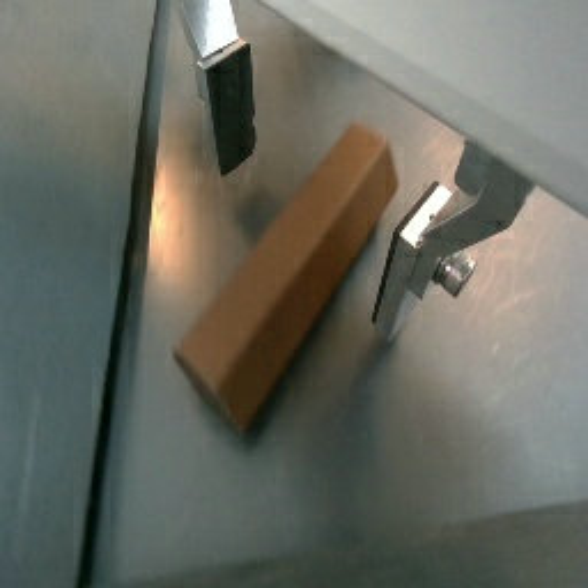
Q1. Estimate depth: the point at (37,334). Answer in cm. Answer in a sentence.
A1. The point at (37,334) sits 11.9 centimetres from the camera.

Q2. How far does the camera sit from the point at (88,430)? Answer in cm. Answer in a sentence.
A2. Along the camera's viewing axis, the point at (88,430) is 11.9 centimetres out.

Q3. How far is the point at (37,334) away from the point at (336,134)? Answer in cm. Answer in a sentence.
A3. The direct distance between the point at (37,334) and the point at (336,134) works out to 15.3 centimetres.

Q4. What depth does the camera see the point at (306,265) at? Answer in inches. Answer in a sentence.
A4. The point at (306,265) lies at roughly 4.8 inches from the camera.

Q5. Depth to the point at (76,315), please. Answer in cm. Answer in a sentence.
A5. Seen from the camera, the point at (76,315) lies at a depth of 13.0 centimetres.

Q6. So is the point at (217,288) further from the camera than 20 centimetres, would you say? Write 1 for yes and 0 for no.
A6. 0

